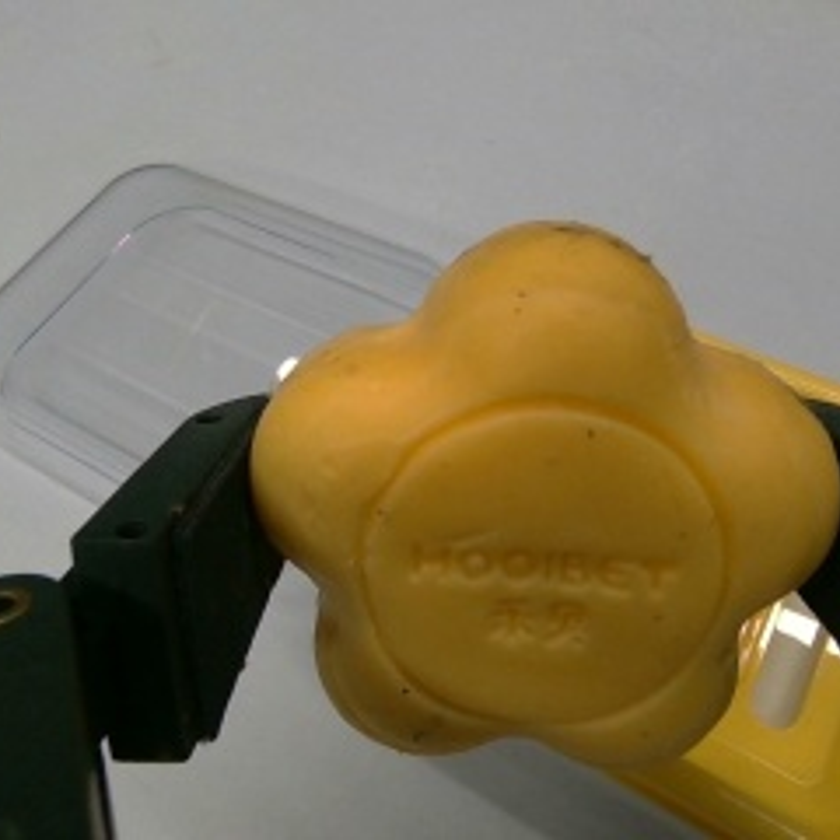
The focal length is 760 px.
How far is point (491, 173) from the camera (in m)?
0.257
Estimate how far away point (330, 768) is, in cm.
16.8
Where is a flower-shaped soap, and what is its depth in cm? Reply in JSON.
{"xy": [551, 481], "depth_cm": 6.6}
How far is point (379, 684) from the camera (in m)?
0.073
